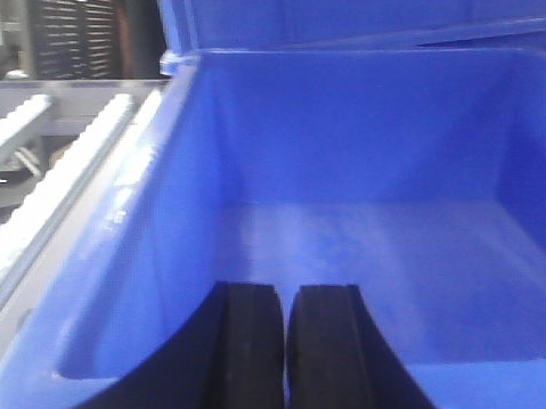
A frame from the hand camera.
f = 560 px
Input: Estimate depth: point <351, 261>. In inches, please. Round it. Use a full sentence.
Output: From the lens, point <351, 261> is about 19 inches away.
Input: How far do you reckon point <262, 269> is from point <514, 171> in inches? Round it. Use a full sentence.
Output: The actual distance between point <262, 269> and point <514, 171> is close to 11 inches.
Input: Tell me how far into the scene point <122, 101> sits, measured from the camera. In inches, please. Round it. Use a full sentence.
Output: The distance from the camera to point <122, 101> is 36 inches.
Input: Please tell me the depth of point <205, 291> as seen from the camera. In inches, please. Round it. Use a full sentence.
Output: The z-distance from the camera to point <205, 291> is 17 inches.
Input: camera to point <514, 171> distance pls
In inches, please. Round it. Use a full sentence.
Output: Relative to the camera, point <514, 171> sits at a depth of 22 inches.
